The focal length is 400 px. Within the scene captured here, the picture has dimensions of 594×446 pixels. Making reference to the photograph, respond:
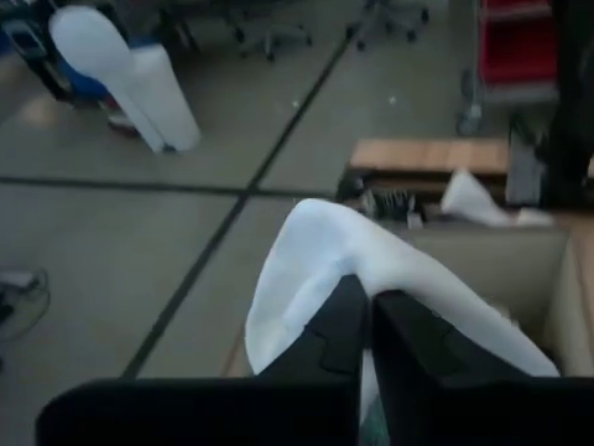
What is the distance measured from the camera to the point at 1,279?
220.3cm

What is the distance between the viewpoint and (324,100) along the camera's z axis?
2.578 m

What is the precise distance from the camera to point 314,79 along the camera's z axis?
282.1cm

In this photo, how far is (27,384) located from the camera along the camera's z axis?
5.704 ft

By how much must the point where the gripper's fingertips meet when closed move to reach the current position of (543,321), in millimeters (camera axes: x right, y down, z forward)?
(233, 81, 278)

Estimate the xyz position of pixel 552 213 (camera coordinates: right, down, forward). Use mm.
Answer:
(394, -14, 581)

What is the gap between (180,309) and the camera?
175.1 centimetres

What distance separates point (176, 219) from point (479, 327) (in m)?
2.207

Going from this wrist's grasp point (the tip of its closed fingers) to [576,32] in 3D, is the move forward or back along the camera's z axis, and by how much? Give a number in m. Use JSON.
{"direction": "forward", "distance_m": 0.324}

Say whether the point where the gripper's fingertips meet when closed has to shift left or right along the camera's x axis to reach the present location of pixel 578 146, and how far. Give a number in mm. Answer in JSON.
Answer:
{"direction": "right", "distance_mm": 352}

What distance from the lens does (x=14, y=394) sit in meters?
1.726

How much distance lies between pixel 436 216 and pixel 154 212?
77.13 inches

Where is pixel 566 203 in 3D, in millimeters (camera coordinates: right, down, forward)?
(408, -29, 568)

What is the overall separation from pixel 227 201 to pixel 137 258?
522mm

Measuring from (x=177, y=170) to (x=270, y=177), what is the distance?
68.2cm

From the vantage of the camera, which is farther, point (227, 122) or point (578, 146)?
point (227, 122)

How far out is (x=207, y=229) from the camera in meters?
2.064

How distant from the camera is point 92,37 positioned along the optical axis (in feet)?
6.776

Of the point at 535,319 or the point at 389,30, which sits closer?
the point at 535,319

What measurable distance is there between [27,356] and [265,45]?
2735 millimetres

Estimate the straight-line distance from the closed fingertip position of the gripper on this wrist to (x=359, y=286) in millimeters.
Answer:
13

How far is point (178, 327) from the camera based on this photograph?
1.683 m

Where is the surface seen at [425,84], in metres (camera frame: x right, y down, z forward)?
(0.773, -0.832, 2.354)

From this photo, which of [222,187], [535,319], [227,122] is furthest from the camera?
[227,122]

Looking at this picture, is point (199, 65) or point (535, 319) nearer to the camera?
point (535, 319)

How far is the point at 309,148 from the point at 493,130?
3.167 ft

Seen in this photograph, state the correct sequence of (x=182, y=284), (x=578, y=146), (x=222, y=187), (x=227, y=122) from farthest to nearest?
1. (x=227, y=122)
2. (x=222, y=187)
3. (x=182, y=284)
4. (x=578, y=146)
